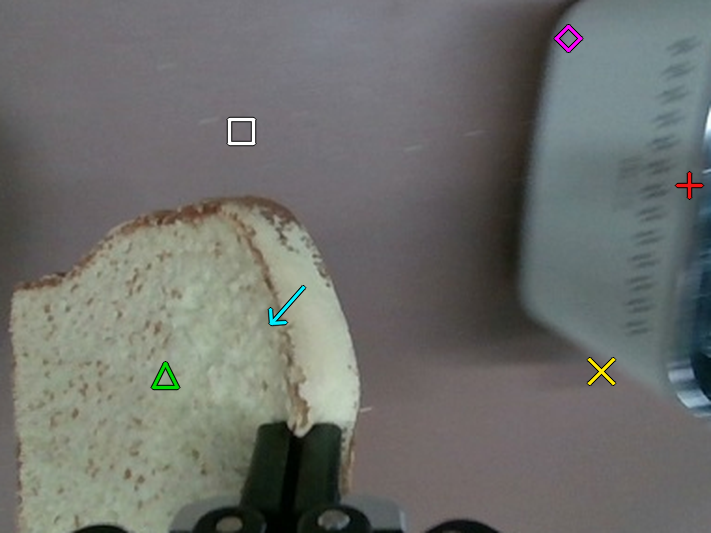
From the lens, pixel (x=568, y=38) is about 47.4 centimetres away.
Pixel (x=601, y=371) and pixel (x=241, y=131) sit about 35.2 centimetres from each other.
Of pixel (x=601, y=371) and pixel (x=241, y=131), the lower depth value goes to pixel (x=241, y=131).
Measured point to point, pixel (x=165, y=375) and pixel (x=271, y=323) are 3.2 centimetres apart.
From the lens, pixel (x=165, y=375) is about 17.8 centimetres away.
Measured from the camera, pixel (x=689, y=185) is 37.1 centimetres away.
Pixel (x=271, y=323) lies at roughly 16.7 centimetres from the camera.
